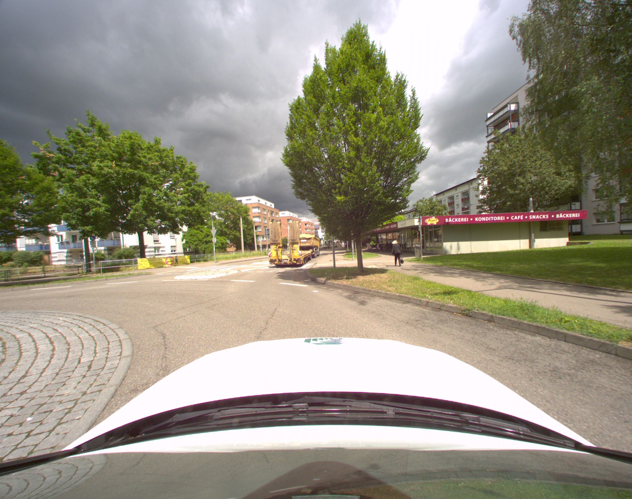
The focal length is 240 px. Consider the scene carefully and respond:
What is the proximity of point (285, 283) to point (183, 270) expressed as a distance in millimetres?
13308

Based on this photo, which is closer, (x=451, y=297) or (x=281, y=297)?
(x=451, y=297)

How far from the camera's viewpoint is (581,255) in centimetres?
1172

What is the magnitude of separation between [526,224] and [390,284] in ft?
67.1

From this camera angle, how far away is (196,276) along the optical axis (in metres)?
13.3

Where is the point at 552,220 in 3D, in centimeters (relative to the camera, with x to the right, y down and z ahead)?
(2148, -257, 2193)

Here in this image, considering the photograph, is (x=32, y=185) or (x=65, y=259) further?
(x=65, y=259)

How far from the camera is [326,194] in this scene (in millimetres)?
9700

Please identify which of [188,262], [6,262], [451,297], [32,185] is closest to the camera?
[451,297]

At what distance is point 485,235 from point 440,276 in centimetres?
1534

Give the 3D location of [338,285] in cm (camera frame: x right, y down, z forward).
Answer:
(71, 143, 914)

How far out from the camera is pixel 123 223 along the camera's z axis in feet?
81.4

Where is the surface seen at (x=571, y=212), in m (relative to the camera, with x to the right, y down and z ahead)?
(20.93, -2.96, 19.73)

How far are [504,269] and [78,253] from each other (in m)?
54.6

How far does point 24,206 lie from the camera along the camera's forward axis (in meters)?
12.5

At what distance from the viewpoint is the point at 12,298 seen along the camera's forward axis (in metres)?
9.53

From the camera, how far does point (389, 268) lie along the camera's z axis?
1330cm

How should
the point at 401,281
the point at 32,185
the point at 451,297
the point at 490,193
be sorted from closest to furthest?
the point at 451,297, the point at 401,281, the point at 32,185, the point at 490,193

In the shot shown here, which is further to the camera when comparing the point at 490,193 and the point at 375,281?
the point at 490,193

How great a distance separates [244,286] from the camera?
10.1 metres

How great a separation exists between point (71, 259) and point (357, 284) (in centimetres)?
5023

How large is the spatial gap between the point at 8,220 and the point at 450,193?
89275 mm

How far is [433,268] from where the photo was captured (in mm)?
11701
